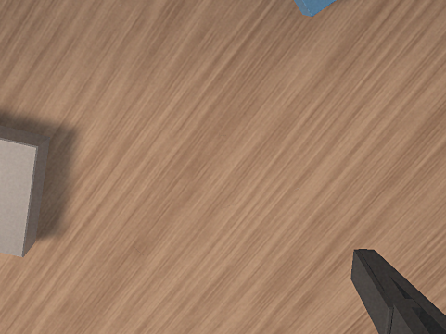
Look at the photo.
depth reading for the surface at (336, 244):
30.8 centimetres
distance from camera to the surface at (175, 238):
30.8 centimetres
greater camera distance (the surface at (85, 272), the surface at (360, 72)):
the surface at (85, 272)
